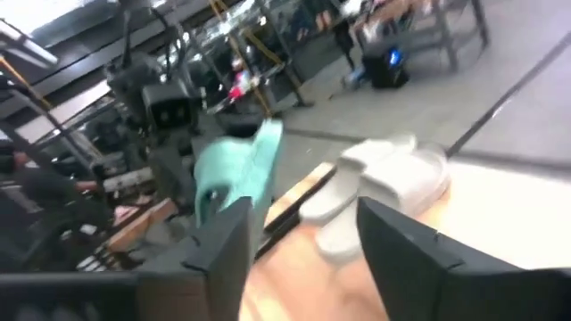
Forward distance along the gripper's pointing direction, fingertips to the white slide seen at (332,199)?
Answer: 36.5 centimetres
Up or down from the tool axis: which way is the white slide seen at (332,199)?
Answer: Down
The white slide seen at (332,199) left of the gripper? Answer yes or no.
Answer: No
